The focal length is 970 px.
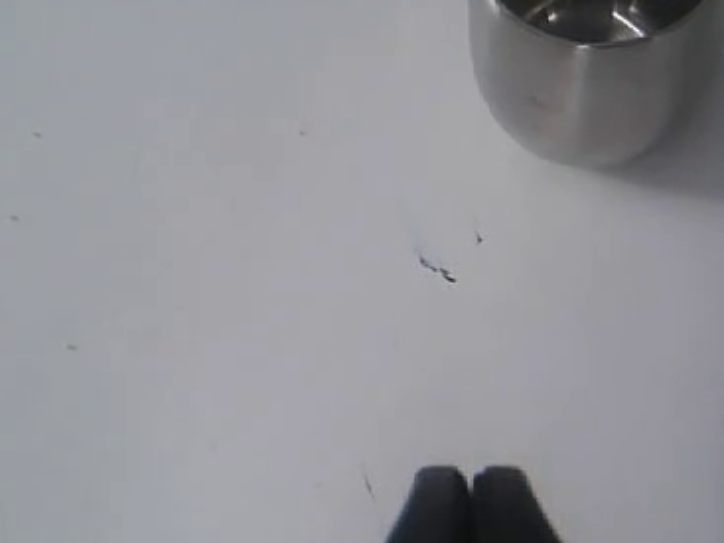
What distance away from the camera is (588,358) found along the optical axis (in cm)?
28.7

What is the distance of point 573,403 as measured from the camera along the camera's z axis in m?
0.283

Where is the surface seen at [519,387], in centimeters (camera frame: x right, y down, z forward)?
(4.7, 3.5, 28.7)

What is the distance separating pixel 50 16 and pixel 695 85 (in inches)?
9.41

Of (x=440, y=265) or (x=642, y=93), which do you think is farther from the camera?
(x=440, y=265)

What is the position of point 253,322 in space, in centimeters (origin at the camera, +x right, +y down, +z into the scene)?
(-3.4, 1.6, 31.2)

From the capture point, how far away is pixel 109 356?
1.037 feet

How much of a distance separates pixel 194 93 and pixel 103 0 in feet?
0.191

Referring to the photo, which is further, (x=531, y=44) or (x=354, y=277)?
(x=354, y=277)

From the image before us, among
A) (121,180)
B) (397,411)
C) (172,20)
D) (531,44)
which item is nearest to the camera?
(531,44)

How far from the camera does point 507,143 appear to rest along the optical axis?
12.68 inches

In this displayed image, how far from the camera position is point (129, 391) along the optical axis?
1.016 feet

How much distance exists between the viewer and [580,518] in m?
0.269

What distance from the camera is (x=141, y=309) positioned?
32.1 cm

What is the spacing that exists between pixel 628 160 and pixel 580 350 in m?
0.067

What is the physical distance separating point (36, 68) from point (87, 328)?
108 millimetres

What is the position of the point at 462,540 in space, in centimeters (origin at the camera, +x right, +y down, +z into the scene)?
(1.0, 2.7, 9.5)

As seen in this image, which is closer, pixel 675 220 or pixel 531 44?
pixel 531 44

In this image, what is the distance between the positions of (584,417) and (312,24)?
17.3 centimetres

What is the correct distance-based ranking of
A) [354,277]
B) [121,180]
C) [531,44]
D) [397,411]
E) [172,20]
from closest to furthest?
[531,44]
[397,411]
[354,277]
[121,180]
[172,20]

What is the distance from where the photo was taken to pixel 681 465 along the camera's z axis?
27.0cm

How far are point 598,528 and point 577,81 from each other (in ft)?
0.405

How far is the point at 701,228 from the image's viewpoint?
298 mm
